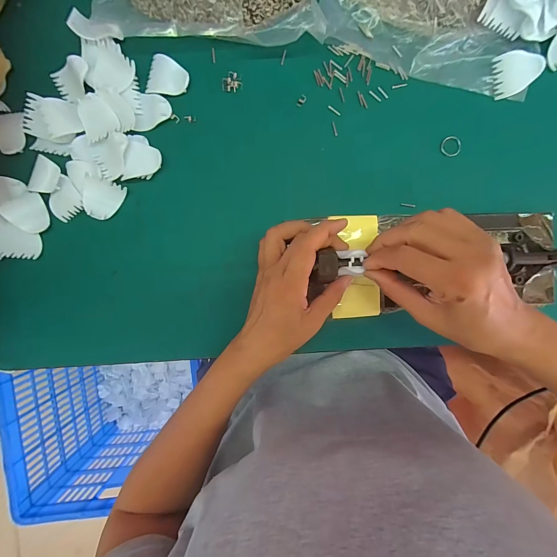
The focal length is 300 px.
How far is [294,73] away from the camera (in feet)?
1.060

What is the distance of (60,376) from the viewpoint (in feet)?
2.759

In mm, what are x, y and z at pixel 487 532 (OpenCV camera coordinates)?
(120, 146, 173)

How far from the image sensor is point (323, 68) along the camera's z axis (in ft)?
1.058

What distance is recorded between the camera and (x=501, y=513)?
18.0 cm

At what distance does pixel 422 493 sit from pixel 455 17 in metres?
0.425

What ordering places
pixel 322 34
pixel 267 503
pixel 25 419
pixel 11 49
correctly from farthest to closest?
1. pixel 25 419
2. pixel 11 49
3. pixel 322 34
4. pixel 267 503

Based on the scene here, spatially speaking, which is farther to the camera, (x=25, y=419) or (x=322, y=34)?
(x=25, y=419)

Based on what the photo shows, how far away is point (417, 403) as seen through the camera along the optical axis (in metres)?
0.301

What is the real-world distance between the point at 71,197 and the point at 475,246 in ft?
1.244

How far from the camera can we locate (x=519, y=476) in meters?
0.509

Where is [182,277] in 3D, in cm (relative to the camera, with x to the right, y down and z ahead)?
(-12.0, -0.1, 37.6)

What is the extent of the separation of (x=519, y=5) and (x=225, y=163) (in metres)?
0.316

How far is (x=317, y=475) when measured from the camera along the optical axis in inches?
8.46

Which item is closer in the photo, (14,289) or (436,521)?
(436,521)

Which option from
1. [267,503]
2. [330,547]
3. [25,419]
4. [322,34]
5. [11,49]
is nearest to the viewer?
[330,547]

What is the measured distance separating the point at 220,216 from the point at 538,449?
0.615 metres

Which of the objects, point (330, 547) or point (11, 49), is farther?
point (11, 49)

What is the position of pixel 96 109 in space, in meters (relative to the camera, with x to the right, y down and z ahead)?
(-0.185, -0.171, 0.307)

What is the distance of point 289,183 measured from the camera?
1.182 feet

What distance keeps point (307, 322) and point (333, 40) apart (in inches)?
11.66

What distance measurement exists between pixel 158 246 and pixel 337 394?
0.895 ft

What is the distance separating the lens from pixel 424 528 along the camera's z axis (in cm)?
17.7
